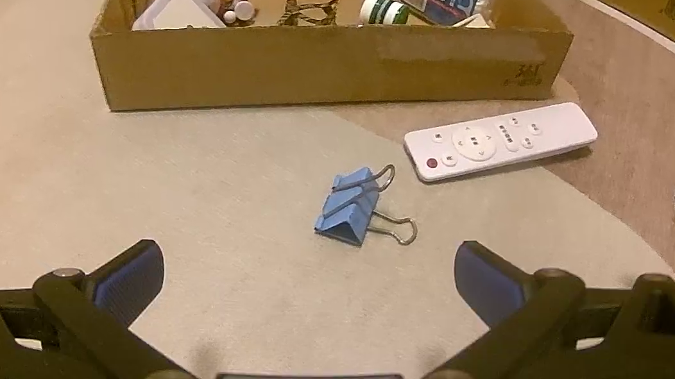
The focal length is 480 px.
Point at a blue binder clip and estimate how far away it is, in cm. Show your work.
Position in the image: (349, 208)
Edges: (365, 168), (366, 232)
Span in pixels = √((366 - 365)² + (232 - 168)²) = 64 px
True span ≈ 3.6 cm
Depth = focal length × true span / span in pixels = 480 × 3.6 / 64 = 27.0 cm
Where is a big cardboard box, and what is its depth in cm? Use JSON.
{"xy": [264, 63], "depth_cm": 29.9}
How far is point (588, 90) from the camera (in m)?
0.37
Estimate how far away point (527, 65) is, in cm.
32.8
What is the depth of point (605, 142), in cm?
32.7
